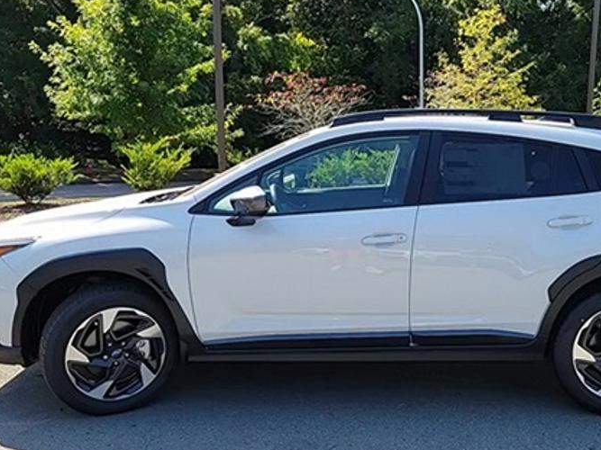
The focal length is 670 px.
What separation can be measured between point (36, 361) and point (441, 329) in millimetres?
2466

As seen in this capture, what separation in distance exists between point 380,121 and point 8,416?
9.22 feet

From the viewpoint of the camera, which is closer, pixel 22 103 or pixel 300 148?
pixel 300 148

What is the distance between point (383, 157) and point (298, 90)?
20930 mm

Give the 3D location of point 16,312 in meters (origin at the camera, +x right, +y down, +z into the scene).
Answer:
(-1.60, 0.50, 3.95)

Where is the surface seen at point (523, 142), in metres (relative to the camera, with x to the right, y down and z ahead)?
(1.32, -0.49, 3.89)

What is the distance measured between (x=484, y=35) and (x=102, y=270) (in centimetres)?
1945

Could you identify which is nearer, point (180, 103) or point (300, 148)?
point (300, 148)

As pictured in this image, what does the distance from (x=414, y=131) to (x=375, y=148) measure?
25 centimetres

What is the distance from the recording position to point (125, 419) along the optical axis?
394 cm

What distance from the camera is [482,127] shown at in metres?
3.95

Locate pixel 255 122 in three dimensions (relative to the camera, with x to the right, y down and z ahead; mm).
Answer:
(-1953, -4504, 29912)

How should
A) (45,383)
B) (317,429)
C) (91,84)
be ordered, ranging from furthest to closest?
1. (91,84)
2. (45,383)
3. (317,429)

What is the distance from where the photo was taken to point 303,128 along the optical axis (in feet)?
78.8

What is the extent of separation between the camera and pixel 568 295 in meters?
3.72

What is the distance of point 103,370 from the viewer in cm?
398

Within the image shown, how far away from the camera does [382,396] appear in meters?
4.17

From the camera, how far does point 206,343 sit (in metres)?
3.96

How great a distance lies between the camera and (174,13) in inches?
610

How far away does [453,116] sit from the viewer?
415cm

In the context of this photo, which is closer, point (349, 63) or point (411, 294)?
point (411, 294)

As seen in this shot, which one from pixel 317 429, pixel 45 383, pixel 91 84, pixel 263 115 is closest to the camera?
pixel 317 429

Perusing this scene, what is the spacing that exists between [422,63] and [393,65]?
8.09m
